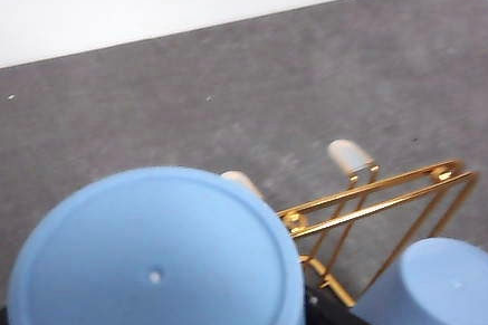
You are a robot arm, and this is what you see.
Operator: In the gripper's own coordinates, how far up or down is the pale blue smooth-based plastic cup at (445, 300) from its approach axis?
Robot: Down 56 millimeters
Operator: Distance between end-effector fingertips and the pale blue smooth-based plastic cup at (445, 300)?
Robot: About 170 millimeters
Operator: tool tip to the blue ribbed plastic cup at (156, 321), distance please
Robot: About 45 millimeters
